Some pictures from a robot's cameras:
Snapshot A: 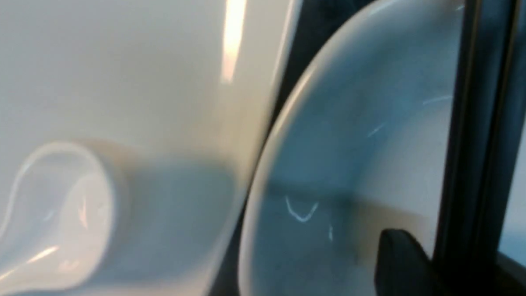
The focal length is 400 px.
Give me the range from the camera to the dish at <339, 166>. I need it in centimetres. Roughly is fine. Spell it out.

twelve centimetres

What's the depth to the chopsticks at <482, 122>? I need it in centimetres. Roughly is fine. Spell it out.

seven centimetres

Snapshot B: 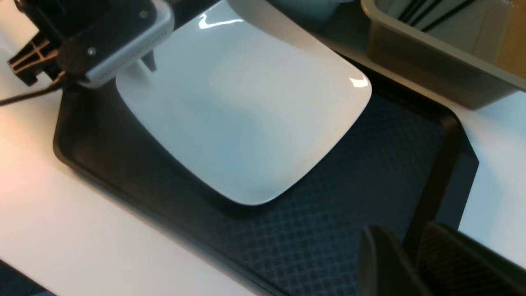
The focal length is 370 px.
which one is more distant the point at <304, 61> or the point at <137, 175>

the point at <304, 61>

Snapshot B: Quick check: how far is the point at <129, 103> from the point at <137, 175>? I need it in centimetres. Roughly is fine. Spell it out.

nine centimetres

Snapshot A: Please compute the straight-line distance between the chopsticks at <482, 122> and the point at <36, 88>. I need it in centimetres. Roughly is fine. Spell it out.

fourteen centimetres

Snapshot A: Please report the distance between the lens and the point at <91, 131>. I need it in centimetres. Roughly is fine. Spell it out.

fourteen centimetres

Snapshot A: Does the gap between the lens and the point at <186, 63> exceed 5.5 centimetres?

yes

